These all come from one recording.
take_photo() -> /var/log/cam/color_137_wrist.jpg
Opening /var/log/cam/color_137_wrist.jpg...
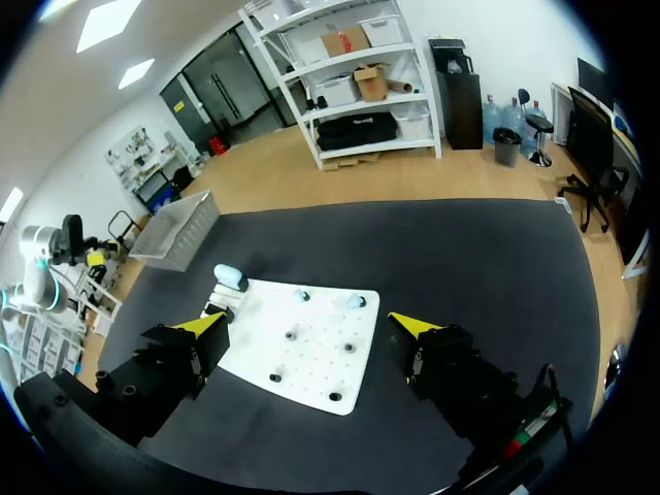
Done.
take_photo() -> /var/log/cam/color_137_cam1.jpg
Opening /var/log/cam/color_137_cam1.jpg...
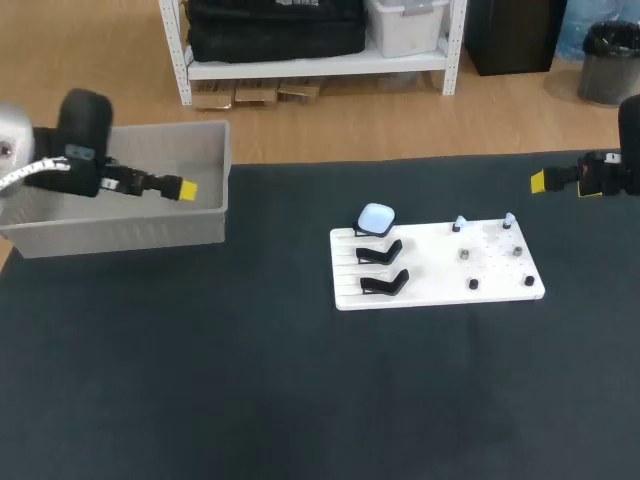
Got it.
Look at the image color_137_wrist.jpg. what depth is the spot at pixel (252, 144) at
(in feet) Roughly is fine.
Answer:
I'd estimate 12 feet.
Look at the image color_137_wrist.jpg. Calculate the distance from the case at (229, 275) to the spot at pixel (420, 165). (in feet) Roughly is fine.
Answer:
Approximately 6 feet.
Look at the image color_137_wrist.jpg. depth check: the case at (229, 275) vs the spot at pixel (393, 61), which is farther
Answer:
The spot at pixel (393, 61) is the farther one.
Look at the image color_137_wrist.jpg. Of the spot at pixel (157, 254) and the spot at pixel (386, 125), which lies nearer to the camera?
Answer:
The spot at pixel (157, 254) is closer.
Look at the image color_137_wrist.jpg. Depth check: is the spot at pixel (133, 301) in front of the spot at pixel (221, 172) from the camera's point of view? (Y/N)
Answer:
Y
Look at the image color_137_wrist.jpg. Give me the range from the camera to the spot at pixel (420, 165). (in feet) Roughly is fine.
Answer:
The camera is 5 feet from the spot at pixel (420, 165).
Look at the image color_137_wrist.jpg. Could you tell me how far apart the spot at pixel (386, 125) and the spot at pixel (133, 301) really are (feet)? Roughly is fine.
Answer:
I get 7 feet.
